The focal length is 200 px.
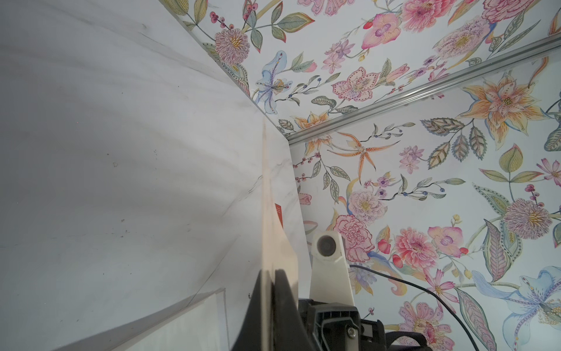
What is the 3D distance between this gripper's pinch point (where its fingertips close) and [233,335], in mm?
257

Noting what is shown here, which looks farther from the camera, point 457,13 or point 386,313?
point 386,313

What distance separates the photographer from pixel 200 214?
27.9 cm

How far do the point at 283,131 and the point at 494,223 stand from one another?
0.732 m

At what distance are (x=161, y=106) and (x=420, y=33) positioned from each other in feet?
2.135

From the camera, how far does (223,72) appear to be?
1.491 ft

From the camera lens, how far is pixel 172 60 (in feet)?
1.012

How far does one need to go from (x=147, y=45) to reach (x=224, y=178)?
0.209 meters

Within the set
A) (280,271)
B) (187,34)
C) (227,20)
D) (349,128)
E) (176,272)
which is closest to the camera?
(280,271)

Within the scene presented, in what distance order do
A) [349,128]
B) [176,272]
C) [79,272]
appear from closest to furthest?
[79,272]
[176,272]
[349,128]

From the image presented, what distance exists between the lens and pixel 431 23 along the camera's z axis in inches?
19.74

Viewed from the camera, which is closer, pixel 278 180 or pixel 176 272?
pixel 176 272

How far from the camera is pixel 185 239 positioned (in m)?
0.246

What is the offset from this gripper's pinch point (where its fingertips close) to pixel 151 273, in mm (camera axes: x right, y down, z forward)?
(-128, 47, 104)

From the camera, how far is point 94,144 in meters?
0.182

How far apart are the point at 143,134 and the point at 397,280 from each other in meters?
0.769

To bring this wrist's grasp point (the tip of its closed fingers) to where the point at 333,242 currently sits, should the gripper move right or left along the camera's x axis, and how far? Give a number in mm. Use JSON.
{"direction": "right", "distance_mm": 62}

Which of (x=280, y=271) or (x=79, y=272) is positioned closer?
(x=280, y=271)

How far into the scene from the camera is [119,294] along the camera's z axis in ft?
0.558

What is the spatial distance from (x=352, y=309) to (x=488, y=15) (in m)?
0.756

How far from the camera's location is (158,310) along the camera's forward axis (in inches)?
7.74

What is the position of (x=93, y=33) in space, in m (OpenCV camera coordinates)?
(-0.195, -0.136, 0.207)

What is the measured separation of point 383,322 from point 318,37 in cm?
80.7

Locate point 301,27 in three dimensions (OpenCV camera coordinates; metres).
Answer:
(0.055, -0.316, 0.463)

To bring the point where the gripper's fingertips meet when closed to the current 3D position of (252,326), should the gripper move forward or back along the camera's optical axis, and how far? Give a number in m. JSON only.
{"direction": "back", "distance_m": 0.032}

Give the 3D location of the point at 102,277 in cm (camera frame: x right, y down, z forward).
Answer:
(-14.6, 8.3, 16.3)

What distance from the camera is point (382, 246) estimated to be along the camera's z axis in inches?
26.44
